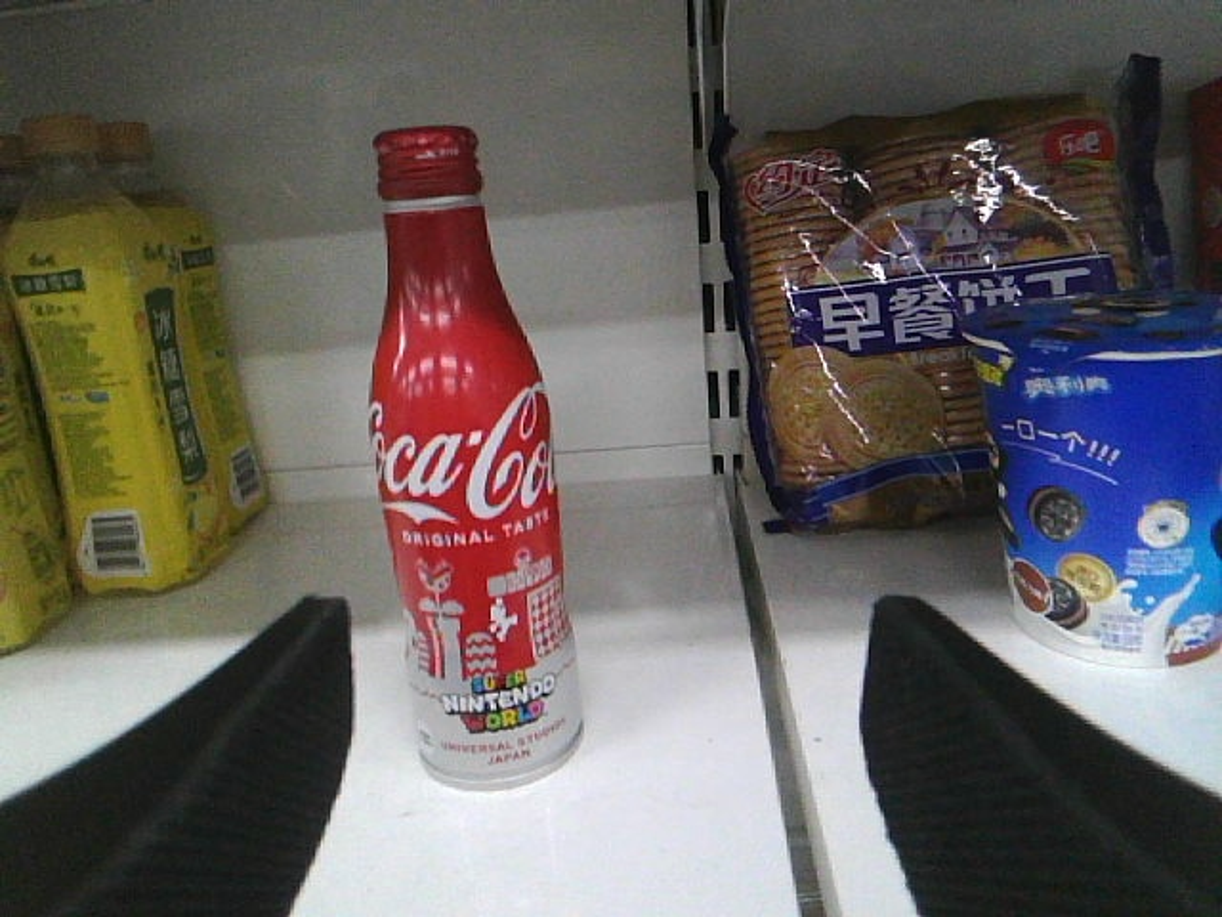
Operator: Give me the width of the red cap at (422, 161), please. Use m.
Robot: 0.02 m
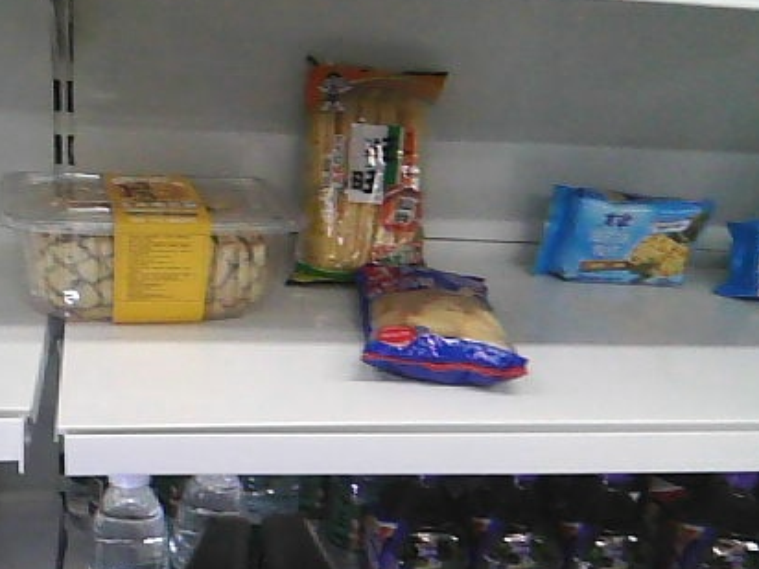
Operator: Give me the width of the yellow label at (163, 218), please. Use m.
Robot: 0.07 m
